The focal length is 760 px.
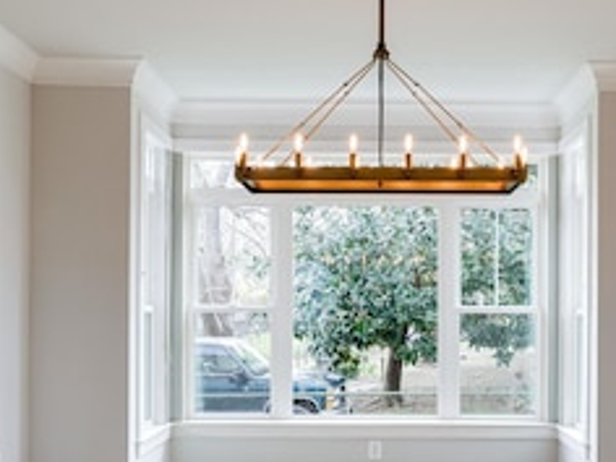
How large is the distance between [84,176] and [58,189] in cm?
17

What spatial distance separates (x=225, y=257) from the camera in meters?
5.54

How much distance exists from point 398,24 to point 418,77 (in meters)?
0.84

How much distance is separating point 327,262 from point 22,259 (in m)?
2.01

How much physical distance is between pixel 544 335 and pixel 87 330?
3003 mm

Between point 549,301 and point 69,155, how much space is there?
3244mm

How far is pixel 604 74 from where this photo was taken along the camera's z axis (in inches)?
174

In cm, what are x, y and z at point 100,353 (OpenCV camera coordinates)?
(-120, 74, 454)

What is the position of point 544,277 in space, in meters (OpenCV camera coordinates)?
(1.67, 0.34, 5.23)

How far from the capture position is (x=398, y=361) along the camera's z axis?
212 inches

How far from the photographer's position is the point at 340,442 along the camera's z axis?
17.1ft

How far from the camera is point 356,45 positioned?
420 centimetres

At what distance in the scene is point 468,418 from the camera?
5.20 meters

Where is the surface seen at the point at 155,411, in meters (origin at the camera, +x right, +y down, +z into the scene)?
(-0.99, 1.21, 5.06)

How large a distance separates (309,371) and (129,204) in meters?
1.75

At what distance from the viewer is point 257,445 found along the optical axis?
5235 millimetres

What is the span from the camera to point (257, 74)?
4773 mm

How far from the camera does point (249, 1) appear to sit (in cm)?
370
